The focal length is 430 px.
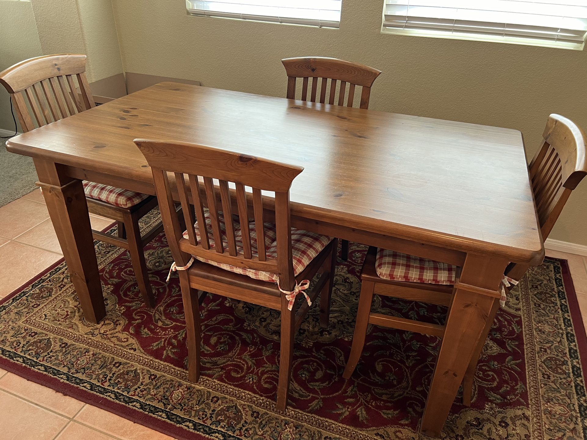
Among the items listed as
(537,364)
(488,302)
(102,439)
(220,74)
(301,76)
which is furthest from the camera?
(220,74)

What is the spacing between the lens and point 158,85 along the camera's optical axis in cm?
216

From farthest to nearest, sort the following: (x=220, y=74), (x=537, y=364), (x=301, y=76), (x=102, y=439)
(x=220, y=74), (x=301, y=76), (x=537, y=364), (x=102, y=439)

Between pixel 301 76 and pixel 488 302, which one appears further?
pixel 301 76

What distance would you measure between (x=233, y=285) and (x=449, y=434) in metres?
0.90

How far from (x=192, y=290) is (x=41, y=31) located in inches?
93.1

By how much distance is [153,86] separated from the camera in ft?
7.00

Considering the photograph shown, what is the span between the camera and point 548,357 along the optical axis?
1.79 meters

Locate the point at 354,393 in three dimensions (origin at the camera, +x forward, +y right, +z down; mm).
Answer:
(1598, 227, 651)

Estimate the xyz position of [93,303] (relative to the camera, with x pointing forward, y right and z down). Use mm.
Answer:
(1821, -854, 355)

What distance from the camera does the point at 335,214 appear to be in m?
1.16

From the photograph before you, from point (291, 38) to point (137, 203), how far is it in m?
1.40

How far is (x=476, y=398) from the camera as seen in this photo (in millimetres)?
1601

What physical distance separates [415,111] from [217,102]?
3.76 ft

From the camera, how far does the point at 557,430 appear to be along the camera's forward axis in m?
1.49

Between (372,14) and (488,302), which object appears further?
(372,14)

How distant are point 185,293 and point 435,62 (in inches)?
70.2

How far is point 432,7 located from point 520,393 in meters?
1.90

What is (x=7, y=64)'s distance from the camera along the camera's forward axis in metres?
3.23

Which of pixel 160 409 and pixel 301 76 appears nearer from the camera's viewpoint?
pixel 160 409

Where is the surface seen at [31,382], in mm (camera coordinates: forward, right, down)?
(1598, -982, 609)

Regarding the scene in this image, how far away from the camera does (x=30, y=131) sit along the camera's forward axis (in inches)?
62.4

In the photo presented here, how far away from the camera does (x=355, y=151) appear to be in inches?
60.2
